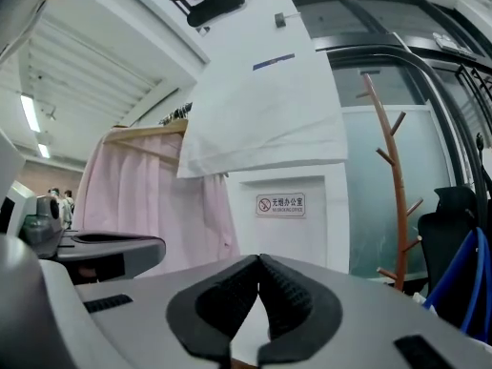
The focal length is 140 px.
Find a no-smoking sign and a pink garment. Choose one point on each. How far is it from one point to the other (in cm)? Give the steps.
No-smoking sign: pixel (278, 205), depth ≈ 69.6 cm
Pink garment: pixel (132, 194), depth ≈ 26.8 cm
Gap across the image ≈ 39.5 cm
Depth gap = 69.6 − 26.8 = 42.8 cm
Straight-line distance = √(gap across the image² + depth gap²) = √(39.5² + 42.8²) = 58.2 cm
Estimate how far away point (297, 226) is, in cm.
64.6
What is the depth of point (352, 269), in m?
0.772
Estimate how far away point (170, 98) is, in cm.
135.0
